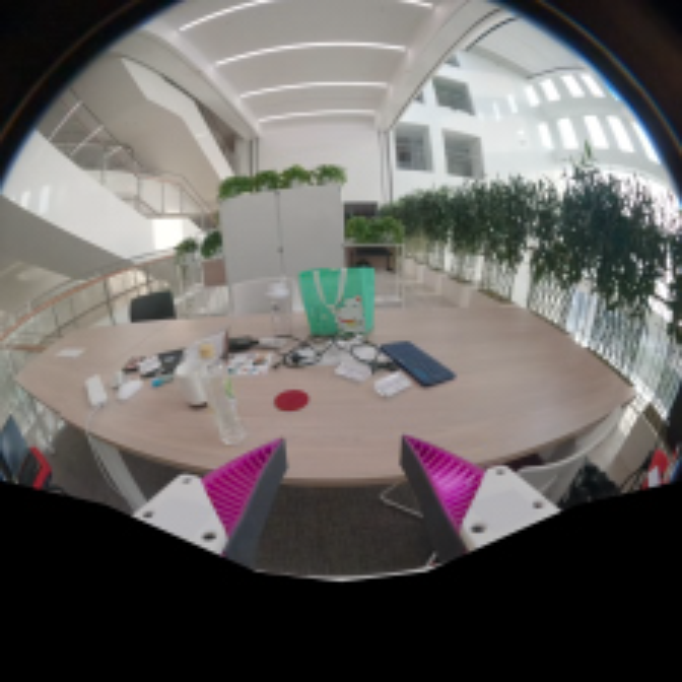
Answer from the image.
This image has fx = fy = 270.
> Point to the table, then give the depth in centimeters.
(336,427), 56.0 cm
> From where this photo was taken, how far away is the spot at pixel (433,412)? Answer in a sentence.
That's 58.3 cm.
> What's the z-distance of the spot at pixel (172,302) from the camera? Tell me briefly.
Estimated at 173.7 cm.
